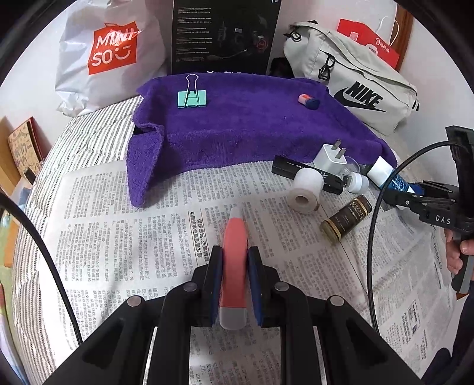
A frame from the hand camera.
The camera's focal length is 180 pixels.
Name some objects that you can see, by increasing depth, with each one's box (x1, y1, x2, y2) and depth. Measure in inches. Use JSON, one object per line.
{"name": "dark brown bottle", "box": [320, 195, 372, 244], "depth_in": 5.4}
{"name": "white tape roll", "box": [287, 168, 324, 214], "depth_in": 5.9}
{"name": "white power adapter", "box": [313, 140, 347, 175], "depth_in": 6.5}
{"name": "green binder clip", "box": [177, 74, 206, 108], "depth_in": 8.9}
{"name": "purple towel", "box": [126, 73, 396, 207], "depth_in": 8.9}

